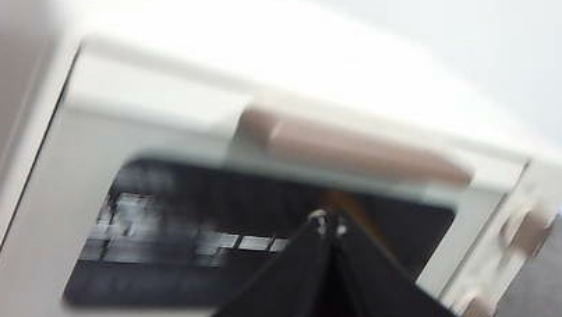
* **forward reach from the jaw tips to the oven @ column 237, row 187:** 0.164 meters
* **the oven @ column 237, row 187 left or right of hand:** Left
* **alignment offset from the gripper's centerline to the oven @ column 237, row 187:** Left: 0.046 meters, down: 0.073 meters
